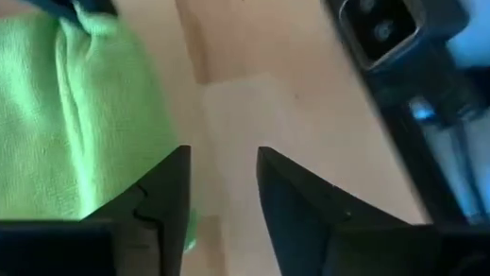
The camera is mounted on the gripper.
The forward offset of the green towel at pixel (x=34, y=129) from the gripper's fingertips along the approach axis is 0.051 meters.
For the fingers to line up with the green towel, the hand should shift 0.099 meters to the left.
